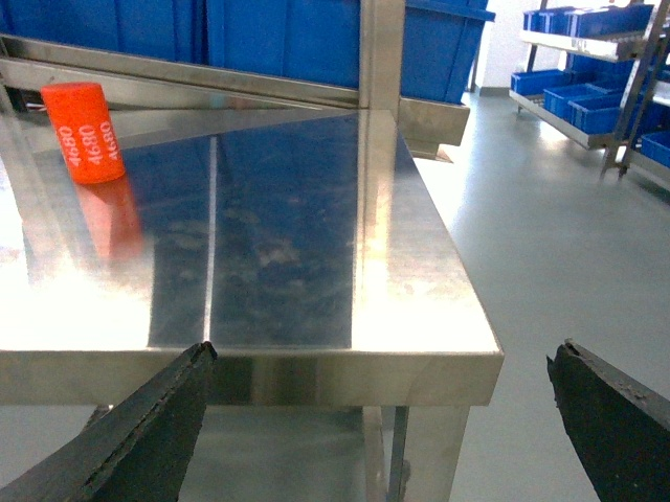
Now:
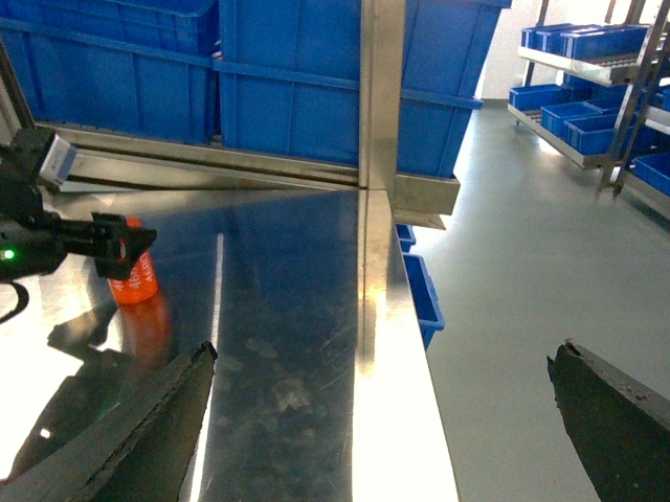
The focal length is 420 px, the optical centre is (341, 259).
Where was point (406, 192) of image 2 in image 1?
[411, 119]
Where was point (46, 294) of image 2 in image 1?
out of view
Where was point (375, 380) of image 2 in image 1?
[381, 240]
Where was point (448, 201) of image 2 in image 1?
[456, 129]
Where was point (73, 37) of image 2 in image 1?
out of view
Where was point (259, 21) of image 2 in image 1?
out of view
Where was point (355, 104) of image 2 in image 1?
[355, 15]
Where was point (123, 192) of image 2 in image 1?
hidden
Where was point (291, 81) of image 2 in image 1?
out of view
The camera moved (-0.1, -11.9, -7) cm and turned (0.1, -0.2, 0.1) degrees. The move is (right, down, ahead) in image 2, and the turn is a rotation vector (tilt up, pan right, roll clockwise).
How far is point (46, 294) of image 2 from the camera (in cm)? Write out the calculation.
Same point in image 1: out of view, so can't triangulate
Estimated depth ≈ 47.4 cm
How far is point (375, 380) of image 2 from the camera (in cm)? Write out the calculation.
Same point in image 1: (381, 240)
Lens distortion: small
Corrected for the turn = (381, 240) rotated by (-0.1, 0.2, -0.1) degrees = (382, 241)
Disparity in y = 241 − 380 = -139 px
Pixels from centre = 241 − 259 = -18 px
Depth = (focal length × move down − pixels from centre × move ahead) / disparity = (420 × (-11.9) − (-18) × (-7)) / (-139) = (-4998 − 126) / (-139) = -5124 / (-139) = 36.9 cm
